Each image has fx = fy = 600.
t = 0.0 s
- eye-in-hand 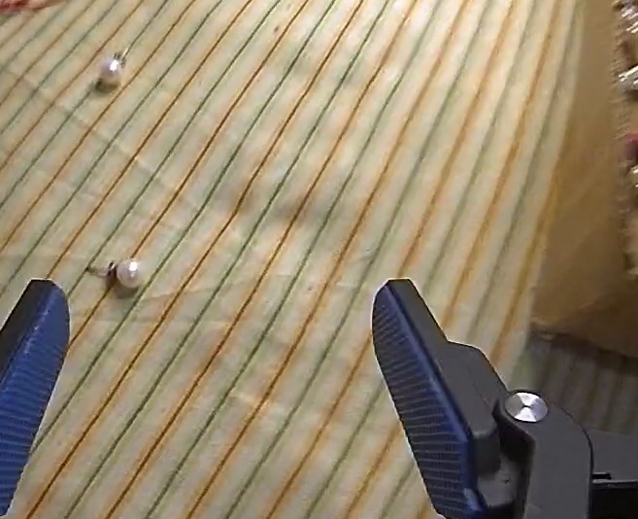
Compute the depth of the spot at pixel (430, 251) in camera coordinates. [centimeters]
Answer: I'd say 18.4 cm.
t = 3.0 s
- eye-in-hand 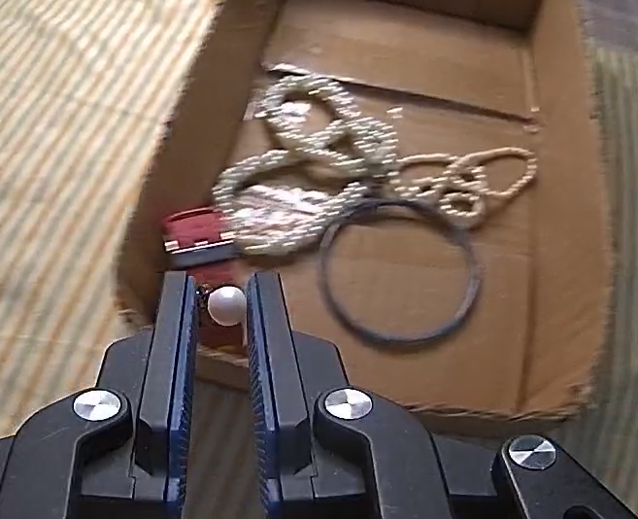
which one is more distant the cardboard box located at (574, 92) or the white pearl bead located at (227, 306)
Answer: The cardboard box, it's more distant.
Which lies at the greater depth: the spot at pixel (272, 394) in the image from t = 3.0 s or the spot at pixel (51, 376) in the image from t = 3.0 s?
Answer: That's the spot at pixel (51, 376) in the image from t = 3.0 s.
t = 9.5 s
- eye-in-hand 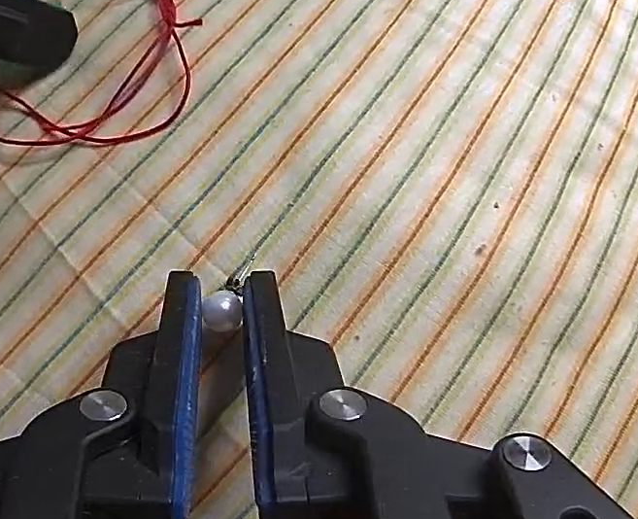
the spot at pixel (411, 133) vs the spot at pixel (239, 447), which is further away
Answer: I think the spot at pixel (411, 133).
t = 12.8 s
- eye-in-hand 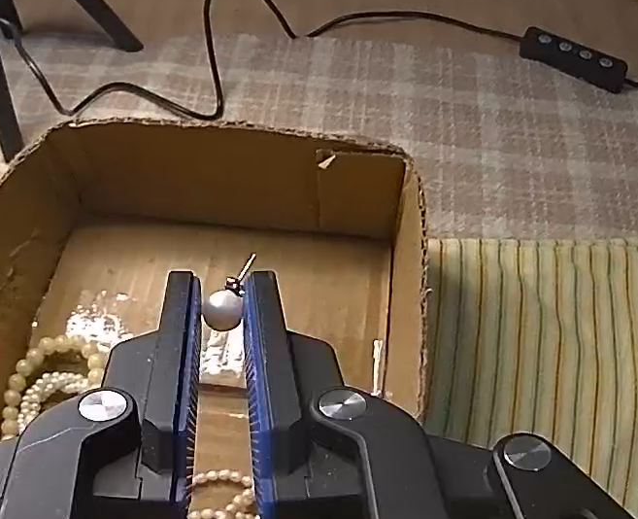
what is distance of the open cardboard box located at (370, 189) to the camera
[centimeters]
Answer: Roughly 24.0 cm from the viewpoint.
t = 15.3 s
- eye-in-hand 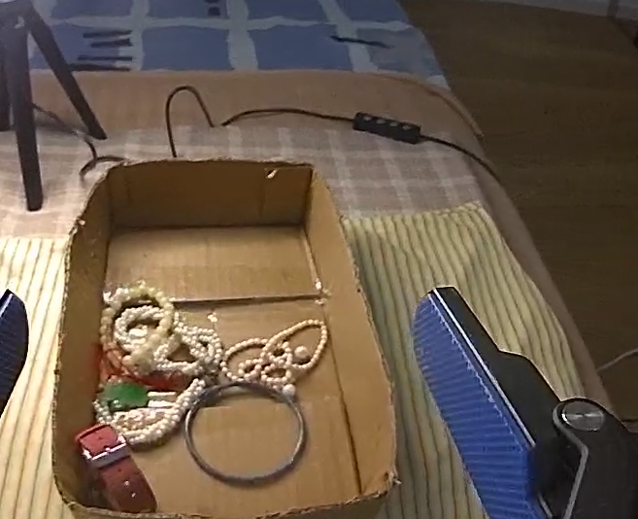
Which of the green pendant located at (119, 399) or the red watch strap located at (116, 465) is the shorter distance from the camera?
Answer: The red watch strap is closest.
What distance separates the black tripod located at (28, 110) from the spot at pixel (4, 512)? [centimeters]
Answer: Approximately 31.6 cm.
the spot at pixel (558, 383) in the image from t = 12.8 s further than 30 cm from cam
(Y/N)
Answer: N.
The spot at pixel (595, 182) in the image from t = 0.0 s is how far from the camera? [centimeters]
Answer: Roughly 14.5 cm.
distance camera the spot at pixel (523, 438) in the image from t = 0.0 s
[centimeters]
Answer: It's about 7.7 cm away.
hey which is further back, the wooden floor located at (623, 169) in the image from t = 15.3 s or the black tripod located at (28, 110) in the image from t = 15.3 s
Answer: The wooden floor sits farther back.
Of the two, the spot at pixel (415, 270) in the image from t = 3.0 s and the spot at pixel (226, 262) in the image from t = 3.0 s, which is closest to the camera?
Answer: I'd say the spot at pixel (226, 262) in the image from t = 3.0 s.
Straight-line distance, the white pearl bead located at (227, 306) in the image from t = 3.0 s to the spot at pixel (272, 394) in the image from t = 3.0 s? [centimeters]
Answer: Estimated: 4.9 cm.
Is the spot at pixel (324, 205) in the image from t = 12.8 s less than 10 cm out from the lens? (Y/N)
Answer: N.
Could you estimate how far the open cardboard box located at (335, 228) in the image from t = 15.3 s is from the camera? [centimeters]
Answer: Close to 41.2 cm.
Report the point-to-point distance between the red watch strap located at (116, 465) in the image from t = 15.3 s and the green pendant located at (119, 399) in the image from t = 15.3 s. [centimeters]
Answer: ~8.6 cm
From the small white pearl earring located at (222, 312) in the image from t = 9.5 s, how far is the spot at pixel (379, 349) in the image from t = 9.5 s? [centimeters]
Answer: Close to 3.6 cm.
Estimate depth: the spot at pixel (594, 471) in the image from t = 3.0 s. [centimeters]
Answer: Somewhere near 23.4 cm.
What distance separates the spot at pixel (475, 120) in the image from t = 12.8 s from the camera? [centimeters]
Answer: 31.1 cm from the camera.
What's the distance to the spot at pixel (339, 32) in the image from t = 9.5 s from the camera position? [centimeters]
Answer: Looks like 15.9 cm.
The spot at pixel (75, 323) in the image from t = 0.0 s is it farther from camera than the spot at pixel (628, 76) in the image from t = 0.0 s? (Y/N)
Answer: N.
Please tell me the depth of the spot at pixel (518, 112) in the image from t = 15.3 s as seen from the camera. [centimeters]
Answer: 132.5 cm, roughly.
